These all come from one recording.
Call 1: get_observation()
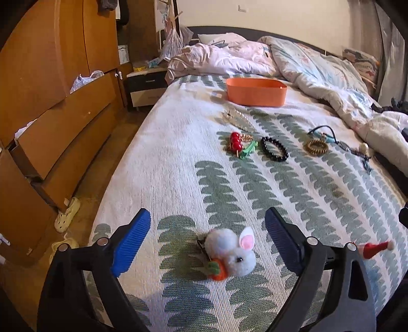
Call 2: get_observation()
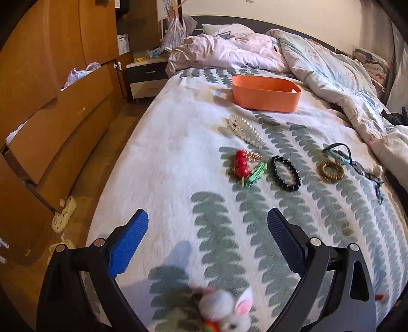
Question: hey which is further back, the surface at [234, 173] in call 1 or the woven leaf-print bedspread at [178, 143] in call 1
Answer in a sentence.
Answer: Of the surface at [234, 173] in call 1 and the woven leaf-print bedspread at [178, 143] in call 1, the one sitting further away is the woven leaf-print bedspread at [178, 143] in call 1.

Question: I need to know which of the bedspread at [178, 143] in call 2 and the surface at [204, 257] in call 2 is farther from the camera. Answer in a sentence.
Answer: Between the bedspread at [178, 143] in call 2 and the surface at [204, 257] in call 2, the one lying at greater depth is the bedspread at [178, 143] in call 2.

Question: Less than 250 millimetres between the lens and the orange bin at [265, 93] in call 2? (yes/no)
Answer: no

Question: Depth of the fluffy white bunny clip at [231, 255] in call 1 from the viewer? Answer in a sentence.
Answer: The distance between the camera and the fluffy white bunny clip at [231, 255] in call 1 comes out to 123 millimetres.

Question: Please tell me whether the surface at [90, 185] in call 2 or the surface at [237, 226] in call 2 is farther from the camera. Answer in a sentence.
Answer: Of the surface at [90, 185] in call 2 and the surface at [237, 226] in call 2, the camera is farther from the surface at [90, 185] in call 2.

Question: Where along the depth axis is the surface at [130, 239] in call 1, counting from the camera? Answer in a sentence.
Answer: The picture puts the surface at [130, 239] in call 1 at a depth of 78 millimetres.

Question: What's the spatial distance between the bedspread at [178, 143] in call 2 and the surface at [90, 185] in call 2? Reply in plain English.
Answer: Straight-line distance, the bedspread at [178, 143] in call 2 to the surface at [90, 185] in call 2: 766 millimetres.

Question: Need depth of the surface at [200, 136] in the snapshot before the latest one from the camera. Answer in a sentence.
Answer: The distance from the camera to the surface at [200, 136] in the snapshot before the latest one is 319 millimetres.

